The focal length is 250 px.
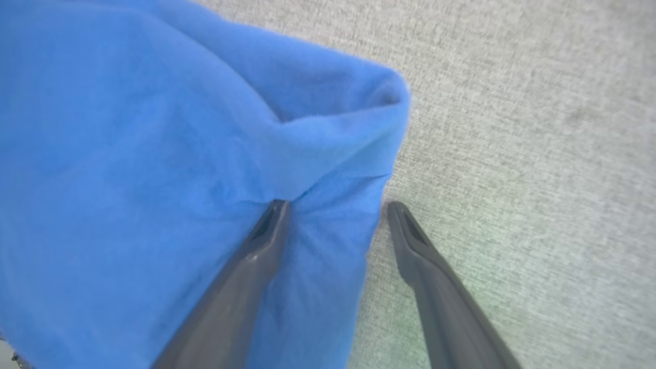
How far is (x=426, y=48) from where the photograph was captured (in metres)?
0.099

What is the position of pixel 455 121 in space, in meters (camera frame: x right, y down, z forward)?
(0.050, -0.024, 0.099)

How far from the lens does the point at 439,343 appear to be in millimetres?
62

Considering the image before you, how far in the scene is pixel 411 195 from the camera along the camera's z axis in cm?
10.2

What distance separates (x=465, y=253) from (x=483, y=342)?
1.88 inches

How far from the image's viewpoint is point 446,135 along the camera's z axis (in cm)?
10.0

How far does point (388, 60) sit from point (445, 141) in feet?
0.131

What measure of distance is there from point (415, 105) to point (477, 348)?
0.082 metres

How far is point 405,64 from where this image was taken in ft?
0.330

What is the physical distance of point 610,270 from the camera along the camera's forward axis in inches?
3.34

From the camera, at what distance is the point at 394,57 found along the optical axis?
10.1cm

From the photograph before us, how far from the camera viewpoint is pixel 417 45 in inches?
3.91

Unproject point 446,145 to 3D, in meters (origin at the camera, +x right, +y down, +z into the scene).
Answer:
(0.047, -0.015, 0.100)

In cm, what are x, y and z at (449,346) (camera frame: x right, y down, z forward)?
(2.9, 3.9, 5.8)

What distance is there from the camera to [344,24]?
0.103m
